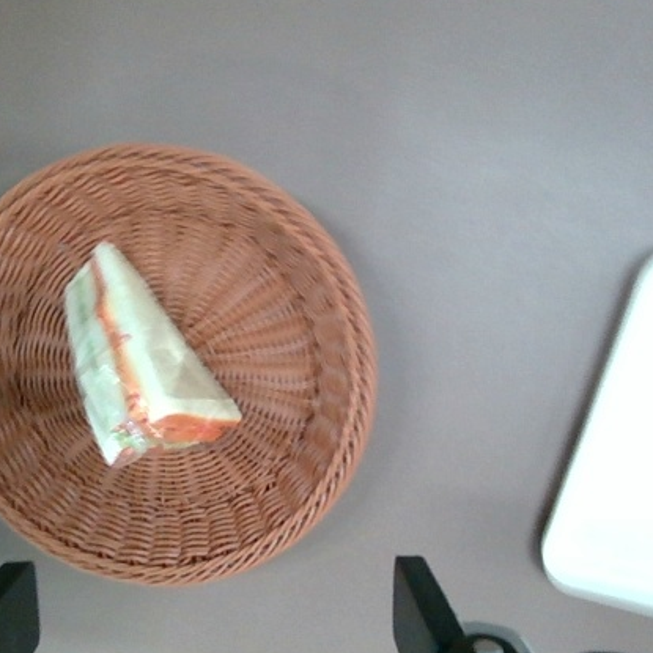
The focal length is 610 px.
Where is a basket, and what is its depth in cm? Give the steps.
Position in the image: (257, 288)
Edges: (154, 145), (154, 582)
Size in pixels = 582 - 145 = 437 px
Real size ≈ 29.0 cm
Depth = focal length * real size / size in pixels = 610 * 29.0 / 437 = 40.5 cm
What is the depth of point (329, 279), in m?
0.379
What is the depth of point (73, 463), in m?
0.457
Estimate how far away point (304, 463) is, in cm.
42.6
